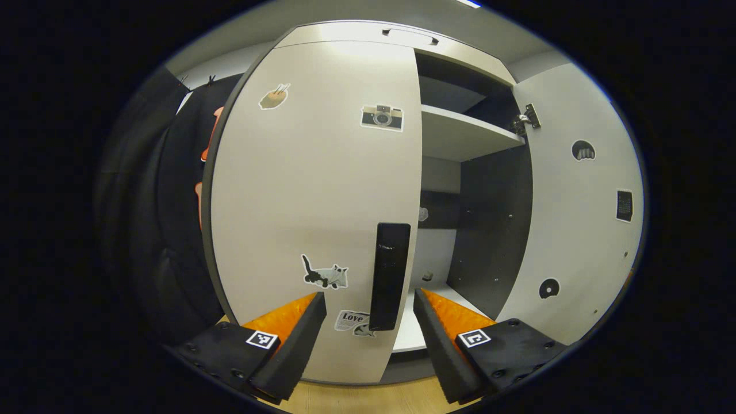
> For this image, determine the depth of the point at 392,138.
18.9 centimeters.
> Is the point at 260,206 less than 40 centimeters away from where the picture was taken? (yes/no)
Yes.
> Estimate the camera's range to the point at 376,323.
16.8 centimeters.
